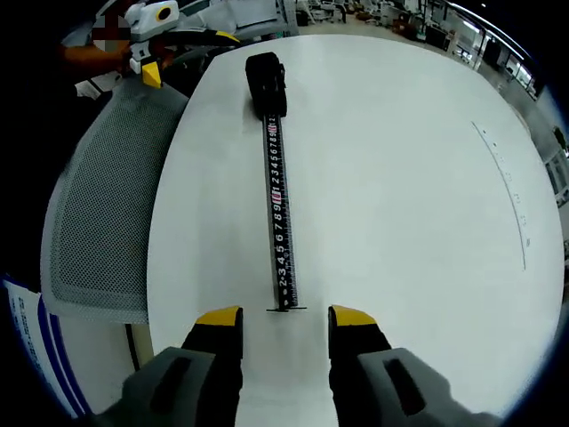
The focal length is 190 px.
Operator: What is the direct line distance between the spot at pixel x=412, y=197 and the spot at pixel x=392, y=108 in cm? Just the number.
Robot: 15.4
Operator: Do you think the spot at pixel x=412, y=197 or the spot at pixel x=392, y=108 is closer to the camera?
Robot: spot at pixel x=412, y=197
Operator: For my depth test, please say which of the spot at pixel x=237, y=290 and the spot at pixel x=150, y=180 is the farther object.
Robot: spot at pixel x=150, y=180
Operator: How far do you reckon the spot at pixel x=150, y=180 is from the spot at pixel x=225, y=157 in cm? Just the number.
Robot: 15.2
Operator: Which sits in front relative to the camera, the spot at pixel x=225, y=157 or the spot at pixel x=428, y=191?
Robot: spot at pixel x=428, y=191
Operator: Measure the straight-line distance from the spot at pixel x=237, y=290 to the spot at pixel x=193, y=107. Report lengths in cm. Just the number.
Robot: 33.9
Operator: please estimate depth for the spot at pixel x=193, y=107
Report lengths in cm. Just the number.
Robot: 28.4
